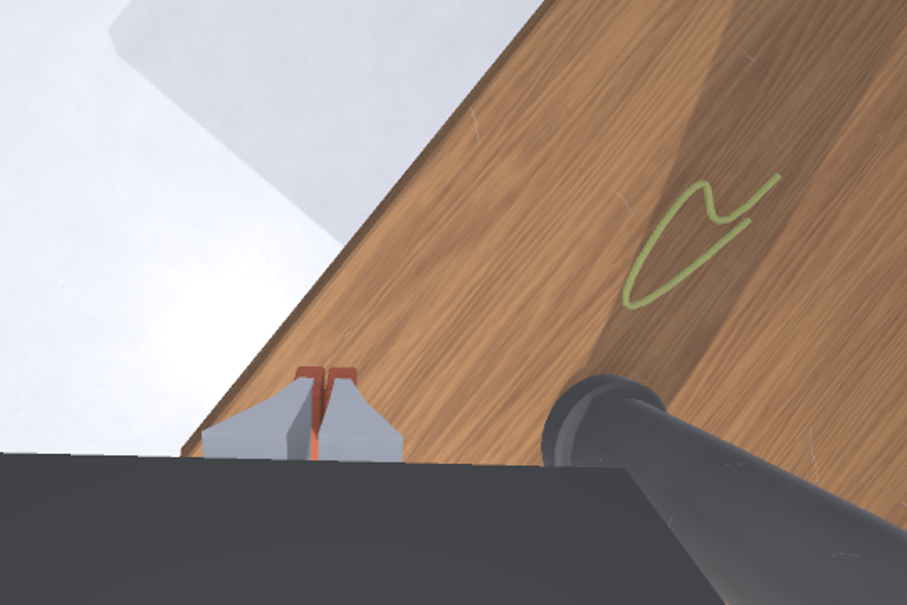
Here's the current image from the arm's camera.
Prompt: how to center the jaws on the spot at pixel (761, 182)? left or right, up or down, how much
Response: 0.283 metres right, 0.031 metres up

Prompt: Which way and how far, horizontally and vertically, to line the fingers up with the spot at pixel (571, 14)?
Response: 0.132 metres right, 0.133 metres up

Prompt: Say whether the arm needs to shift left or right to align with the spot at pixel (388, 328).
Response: Right

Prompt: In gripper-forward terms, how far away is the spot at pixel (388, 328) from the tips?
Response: Approx. 0.199 metres

